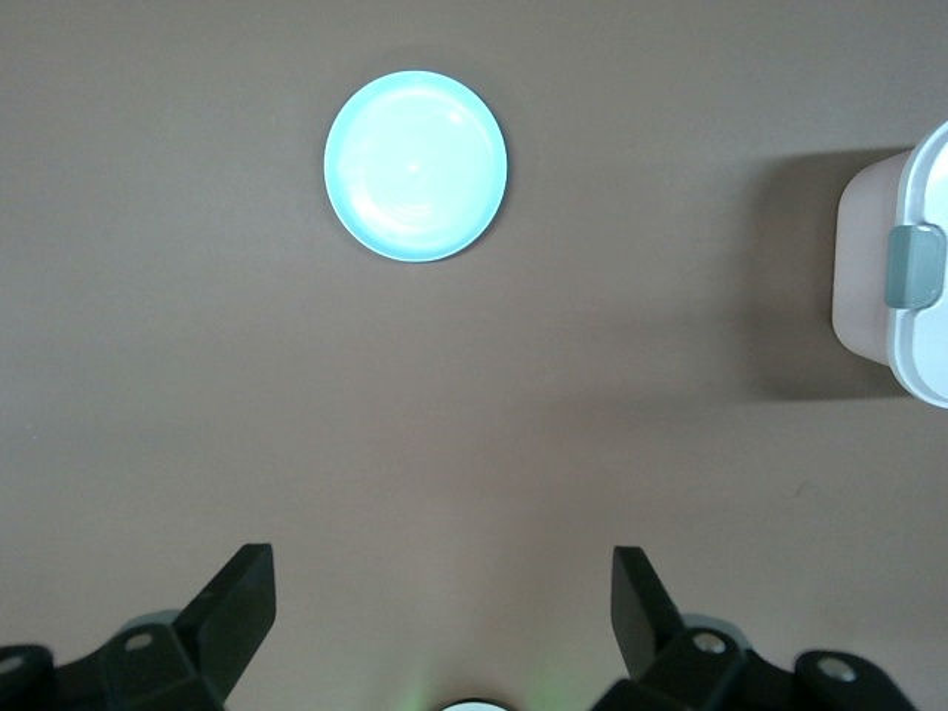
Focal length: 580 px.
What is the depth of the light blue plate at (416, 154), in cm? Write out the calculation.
Physical size ≈ 18.5 cm
Edge pixels: (415, 71), (415, 261)
Apparent size = 261 - 71 = 190 px
Distance = focal length * physical size / apparent size = 580 * 18.5 / 190 = 56.5 cm
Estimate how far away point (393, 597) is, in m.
0.684
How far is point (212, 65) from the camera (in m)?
0.584
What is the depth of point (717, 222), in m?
0.594
